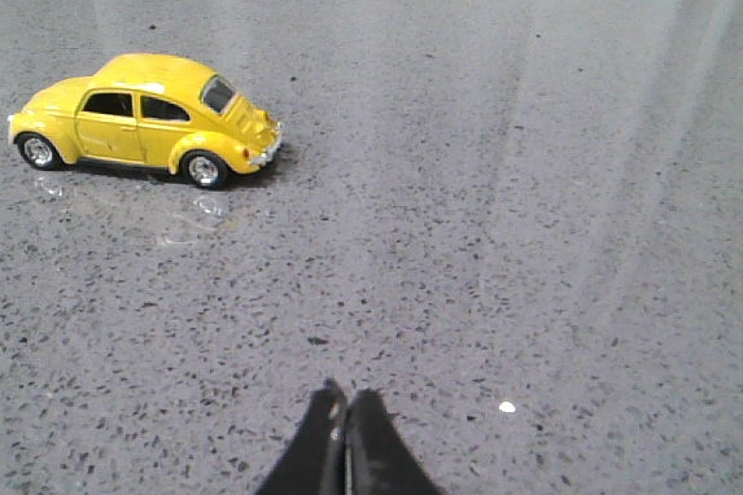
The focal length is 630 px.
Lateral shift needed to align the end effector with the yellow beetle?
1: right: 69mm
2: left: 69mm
2
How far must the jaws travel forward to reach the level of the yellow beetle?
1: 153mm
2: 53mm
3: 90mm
1
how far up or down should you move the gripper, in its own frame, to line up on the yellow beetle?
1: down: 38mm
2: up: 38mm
2
